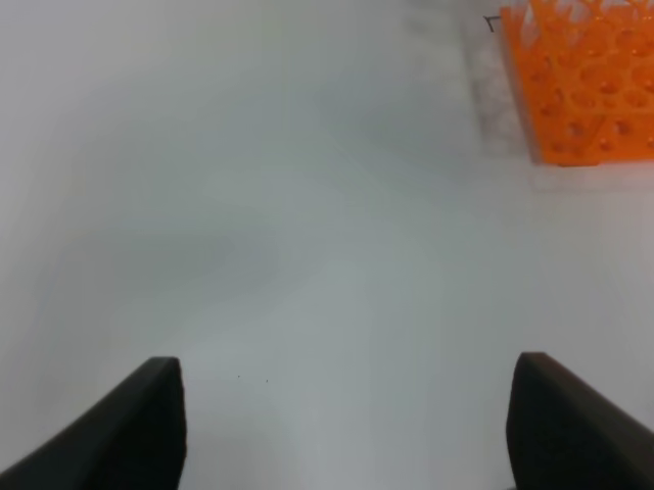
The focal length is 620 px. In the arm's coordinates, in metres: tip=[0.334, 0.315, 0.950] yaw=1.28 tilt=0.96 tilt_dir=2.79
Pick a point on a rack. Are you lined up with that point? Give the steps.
Rack: at (588, 82)
Where the gripper would land, going straight down: below the picture
Gap right in the picture: about 0.190 m
Gap up in the picture: about 0.285 m
Picture right, in the arm's axes = (cos(yaw), sin(yaw)) = (cos(1.28), sin(1.28)) = (0.287, 0.958)
Picture up, in the arm's axes = (-sin(yaw), cos(yaw)) = (-0.958, 0.287)
Move = gap right * picture right + gap up * picture up = 0.190 * (0.287, 0.958) + 0.285 * (-0.958, 0.287) = (-0.218, 0.264) m
New position = tip + move = (0.334, 0.315) + (-0.218, 0.264) = (0.116, 0.579) m
Length of the move = sqrt((-0.218)^2 + 0.264^2) = 0.342 m
Lined up (within 0.02 m)? 0.342 >= 0.02, so no
